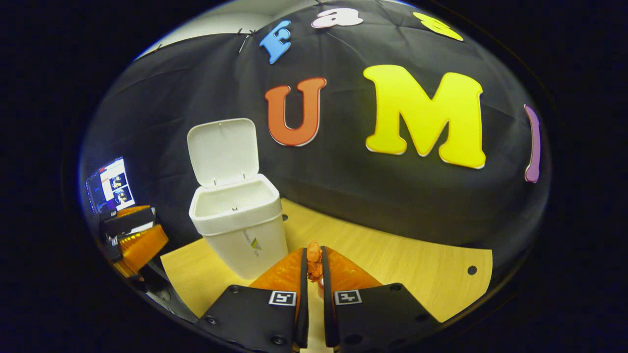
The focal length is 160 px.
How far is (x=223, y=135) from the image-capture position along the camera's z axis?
12.60 inches

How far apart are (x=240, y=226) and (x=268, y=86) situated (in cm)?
55.5

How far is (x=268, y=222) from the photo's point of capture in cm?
27.5

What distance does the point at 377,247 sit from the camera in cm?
45.7

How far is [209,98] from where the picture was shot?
1.855ft

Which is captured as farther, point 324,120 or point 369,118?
point 324,120

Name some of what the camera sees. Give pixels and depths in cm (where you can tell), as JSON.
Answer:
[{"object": "bin", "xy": [240, 230], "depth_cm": 24.9}, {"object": "lit screen", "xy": [110, 186]}]

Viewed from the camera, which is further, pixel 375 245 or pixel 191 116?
pixel 191 116

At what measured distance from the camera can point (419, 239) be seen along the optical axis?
45.1 cm

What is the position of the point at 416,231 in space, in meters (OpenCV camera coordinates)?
(0.359, 0.199, 0.441)

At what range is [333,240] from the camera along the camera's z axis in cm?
51.5

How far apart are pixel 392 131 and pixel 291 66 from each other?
16.79 inches

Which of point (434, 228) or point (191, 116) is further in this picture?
point (191, 116)

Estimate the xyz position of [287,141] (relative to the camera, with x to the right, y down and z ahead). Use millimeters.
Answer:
(-99, -166, 547)

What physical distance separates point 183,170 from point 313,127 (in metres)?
0.90

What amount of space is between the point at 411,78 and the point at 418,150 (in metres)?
0.21

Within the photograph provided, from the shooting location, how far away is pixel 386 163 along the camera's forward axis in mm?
398

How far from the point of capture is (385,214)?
48.0 cm
